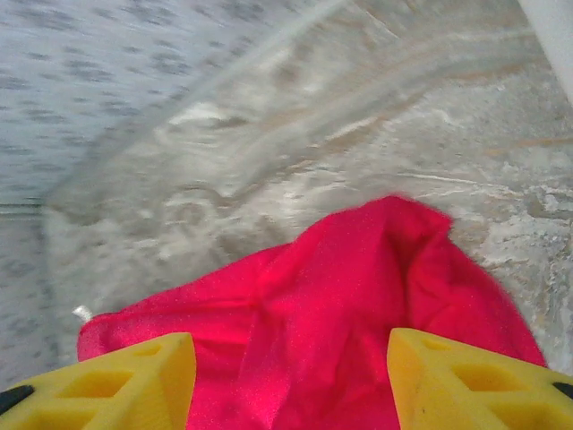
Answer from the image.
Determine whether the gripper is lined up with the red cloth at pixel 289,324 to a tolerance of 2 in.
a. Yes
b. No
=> b
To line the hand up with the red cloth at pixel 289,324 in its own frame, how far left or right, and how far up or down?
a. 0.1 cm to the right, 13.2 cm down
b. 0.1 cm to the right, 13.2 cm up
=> a
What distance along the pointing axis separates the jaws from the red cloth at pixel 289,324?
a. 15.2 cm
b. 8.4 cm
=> a
